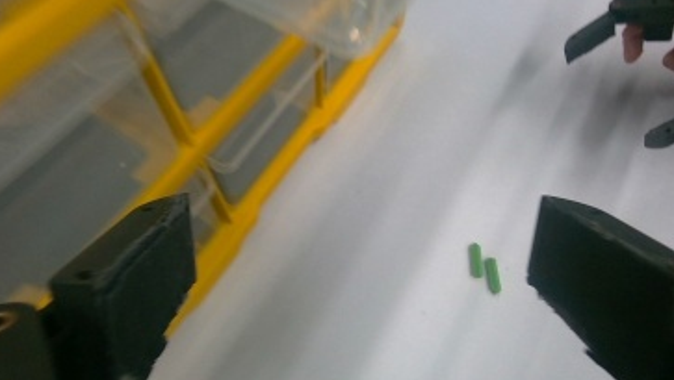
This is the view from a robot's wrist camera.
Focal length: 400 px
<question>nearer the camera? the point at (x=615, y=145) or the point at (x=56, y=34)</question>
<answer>The nearer to the camera, of the point at (x=615, y=145) and the point at (x=56, y=34), is the point at (x=56, y=34).</answer>
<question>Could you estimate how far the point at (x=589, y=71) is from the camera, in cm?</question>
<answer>From the lens, the point at (x=589, y=71) is about 40.2 cm away.</answer>
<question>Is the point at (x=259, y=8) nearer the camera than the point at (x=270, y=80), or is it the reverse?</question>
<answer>Comparing the point at (x=259, y=8) with the point at (x=270, y=80), the nearer to the camera is the point at (x=259, y=8).</answer>
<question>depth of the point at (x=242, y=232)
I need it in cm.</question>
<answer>In this image, the depth of the point at (x=242, y=232) is roughly 28.5 cm.</answer>
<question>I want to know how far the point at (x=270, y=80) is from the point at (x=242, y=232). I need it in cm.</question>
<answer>As the crow flies, the point at (x=270, y=80) to the point at (x=242, y=232) is 11.2 cm.</answer>
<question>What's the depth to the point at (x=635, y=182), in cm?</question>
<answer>The distance from the camera to the point at (x=635, y=182) comes out to 34.1 cm.</answer>
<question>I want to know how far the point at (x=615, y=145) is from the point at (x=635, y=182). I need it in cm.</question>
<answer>In the real scene, the point at (x=615, y=145) and the point at (x=635, y=182) are separated by 3.8 cm, point to point.</answer>
